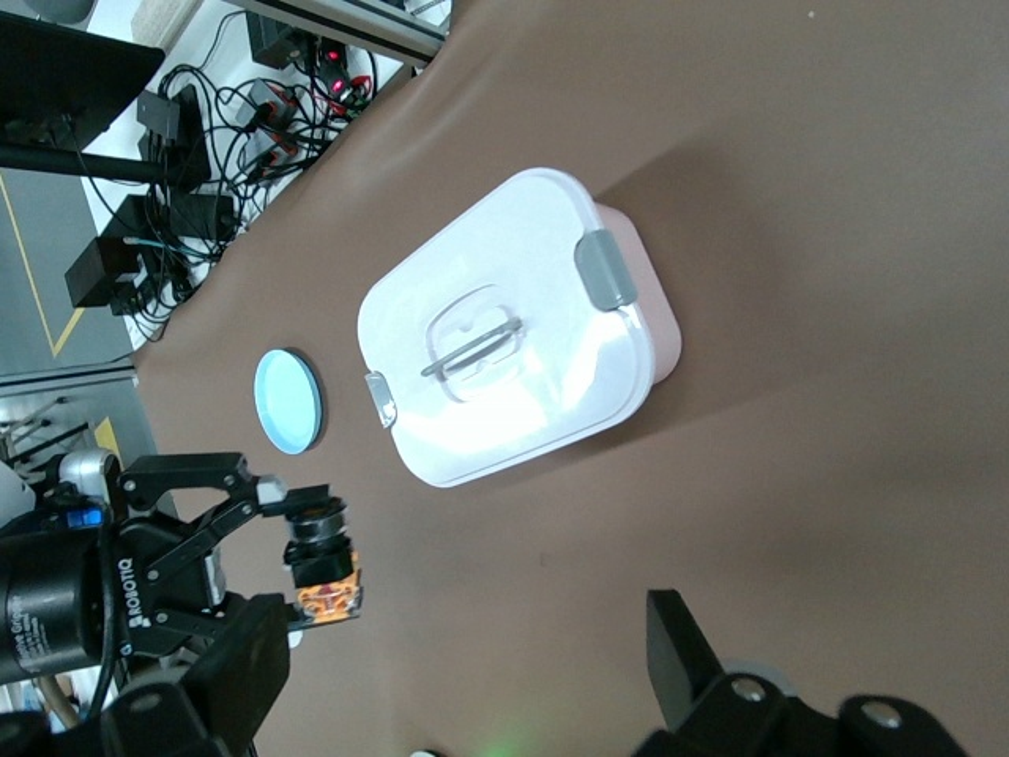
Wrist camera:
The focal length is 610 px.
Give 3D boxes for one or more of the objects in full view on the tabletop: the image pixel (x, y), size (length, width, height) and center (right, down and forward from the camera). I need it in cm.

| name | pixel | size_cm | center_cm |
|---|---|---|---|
| white plastic storage box | [539, 319] | [31.8, 23.3, 15.9] | [2.5, -4.4, 64.2] |

